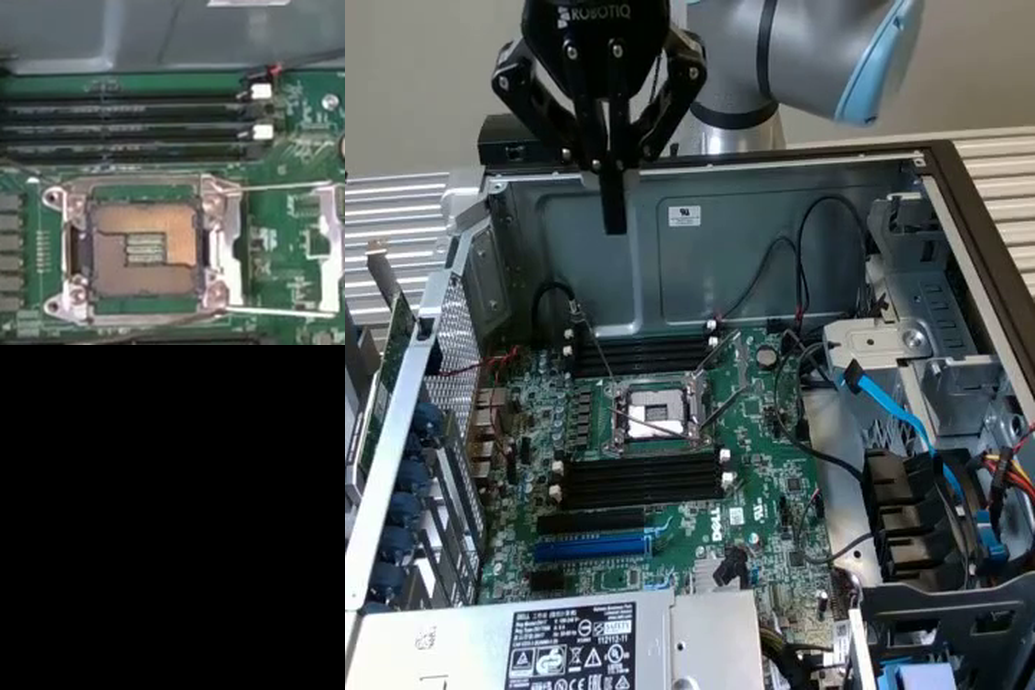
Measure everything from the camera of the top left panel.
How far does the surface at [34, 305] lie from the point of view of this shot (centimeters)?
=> 34.9 cm
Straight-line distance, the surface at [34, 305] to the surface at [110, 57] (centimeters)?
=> 13.1 cm
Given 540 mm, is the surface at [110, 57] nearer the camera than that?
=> yes
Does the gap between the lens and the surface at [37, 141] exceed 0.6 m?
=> no
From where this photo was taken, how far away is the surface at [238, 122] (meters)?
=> 0.366 m
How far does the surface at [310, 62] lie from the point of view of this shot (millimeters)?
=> 359 mm
